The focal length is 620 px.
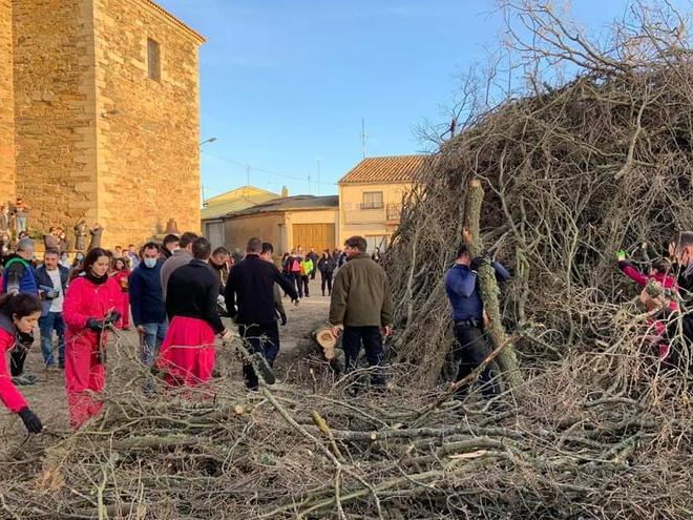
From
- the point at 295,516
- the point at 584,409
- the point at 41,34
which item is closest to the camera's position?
the point at 295,516

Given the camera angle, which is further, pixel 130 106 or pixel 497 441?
pixel 130 106

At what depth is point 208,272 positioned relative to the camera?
4779 mm

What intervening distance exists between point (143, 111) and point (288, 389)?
17.9m

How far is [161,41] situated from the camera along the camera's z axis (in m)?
20.6

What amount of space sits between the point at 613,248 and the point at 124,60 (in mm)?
16670

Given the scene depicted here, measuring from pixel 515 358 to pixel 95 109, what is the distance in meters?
15.6

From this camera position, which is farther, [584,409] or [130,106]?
[130,106]

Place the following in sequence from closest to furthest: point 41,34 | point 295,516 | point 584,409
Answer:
point 295,516 → point 584,409 → point 41,34

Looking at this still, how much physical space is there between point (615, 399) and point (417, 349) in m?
3.32

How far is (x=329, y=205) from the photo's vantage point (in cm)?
3495

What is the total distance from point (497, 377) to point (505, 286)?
276 centimetres

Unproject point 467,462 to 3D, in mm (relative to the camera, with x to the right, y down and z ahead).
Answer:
(522, 871, 2654)

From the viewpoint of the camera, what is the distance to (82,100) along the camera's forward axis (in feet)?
56.3

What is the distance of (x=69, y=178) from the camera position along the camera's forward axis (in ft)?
57.1

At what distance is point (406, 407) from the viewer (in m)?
3.32

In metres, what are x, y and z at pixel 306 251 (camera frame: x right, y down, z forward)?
(-2.17, -0.45, 33.27)

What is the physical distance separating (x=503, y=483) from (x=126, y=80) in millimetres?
18642

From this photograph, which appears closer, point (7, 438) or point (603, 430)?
point (603, 430)

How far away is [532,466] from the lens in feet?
8.44

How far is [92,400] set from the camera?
11.1 ft

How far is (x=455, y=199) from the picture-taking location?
7.08 metres

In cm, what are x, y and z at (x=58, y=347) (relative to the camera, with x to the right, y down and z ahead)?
(-333, 101, 719)
